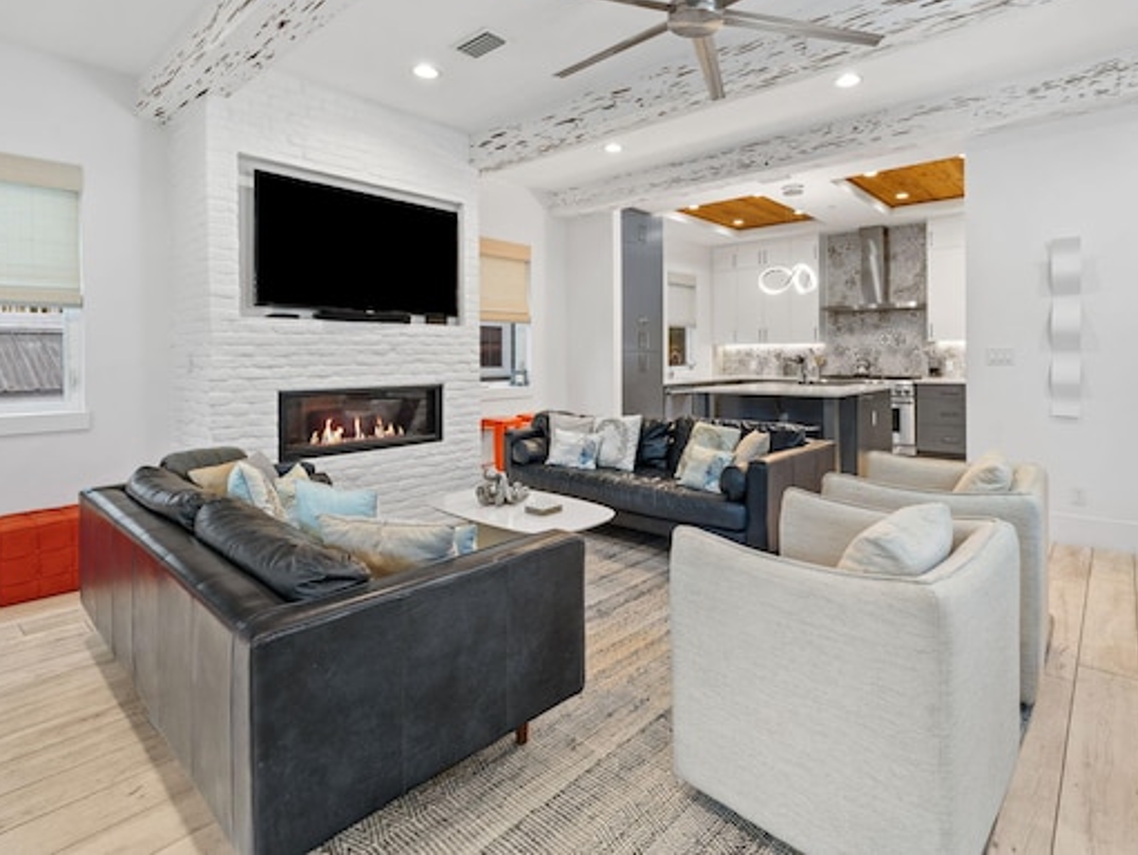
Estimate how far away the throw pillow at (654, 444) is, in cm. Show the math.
Endpoints: (659, 420), (651, 469)
True size ≈ 36.7 cm
Apparent size = √((659 − 651)² + (469 − 420)²) = 50 px
Focal length ≈ 630 px
Distance from the camera = focal length × true size ÷ apparent size = 630 × 36.7 ÷ 50 = 462.4 cm
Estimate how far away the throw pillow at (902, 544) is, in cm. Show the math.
Endpoints: (847, 546), (953, 546)
True size ≈ 27.6 cm
Apparent size = 953 − 847 = 106 px
Distance from the camera = focal length × true size ÷ apparent size = 630 × 27.6 ÷ 106 = 164.0 cm
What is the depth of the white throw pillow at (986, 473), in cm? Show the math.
Endpoints: (956, 481), (1013, 481)
True size ≈ 22.1 cm
Apparent size = 1013 − 956 = 57 px
Distance from the camera = focal length × true size ÷ apparent size = 630 × 22.1 ÷ 57 = 244.3 cm
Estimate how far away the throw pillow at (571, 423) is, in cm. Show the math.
Endpoints: (547, 423), (595, 418)
True size ≈ 36.8 cm
Apparent size = √((595 − 547)² + (423 − 418)²) = 48 px
Distance from the camera = focal length × true size ÷ apparent size = 630 × 36.8 ÷ 48 = 483.0 cm
